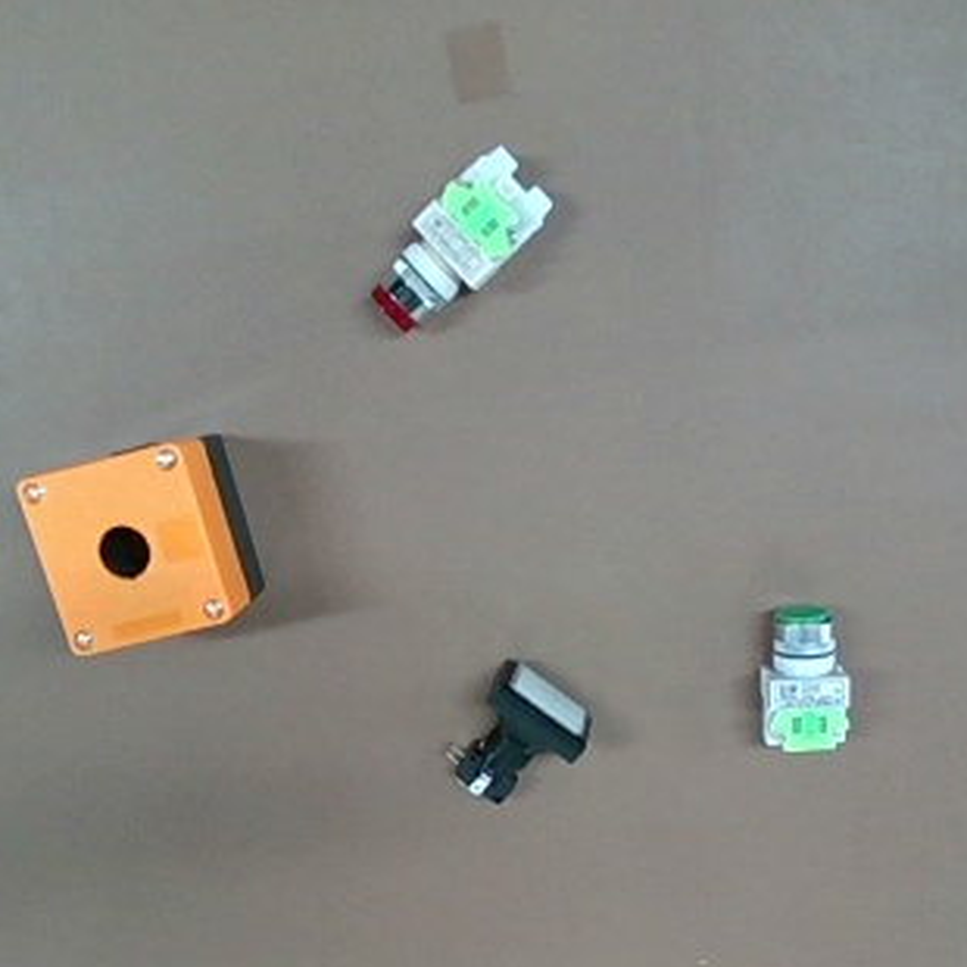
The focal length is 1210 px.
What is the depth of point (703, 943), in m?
0.616
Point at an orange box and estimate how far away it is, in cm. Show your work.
Position in the image: (141, 531)
Opposite edges: (43, 572), (246, 519)
Span in the image = sqrt((246 - 43)**2 + (572 - 519)**2) = 210 px
Physical span ~ 8.8 cm
Distance from the camera = focal length * physical span / span in the image = 1210 * 8.8 / 210 = 50.7 cm
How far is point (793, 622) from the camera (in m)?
0.555
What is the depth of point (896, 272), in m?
0.533
